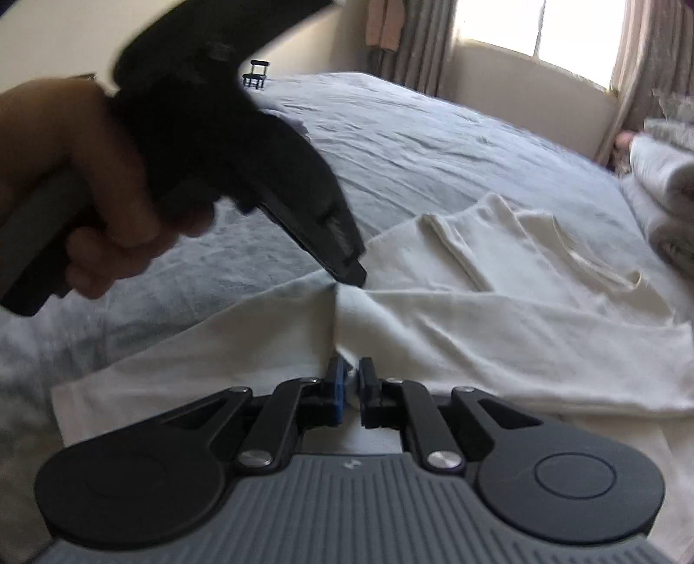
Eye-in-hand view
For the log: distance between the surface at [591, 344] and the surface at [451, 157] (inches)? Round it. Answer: Around 16 inches.
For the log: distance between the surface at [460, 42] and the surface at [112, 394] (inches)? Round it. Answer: Around 108 inches.
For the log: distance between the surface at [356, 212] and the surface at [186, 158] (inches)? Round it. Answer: Around 8 inches.
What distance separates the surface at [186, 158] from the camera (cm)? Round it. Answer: 10 centimetres.
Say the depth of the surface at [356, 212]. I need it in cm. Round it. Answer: I'd estimate 29 centimetres.
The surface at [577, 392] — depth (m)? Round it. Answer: About 0.15 metres.
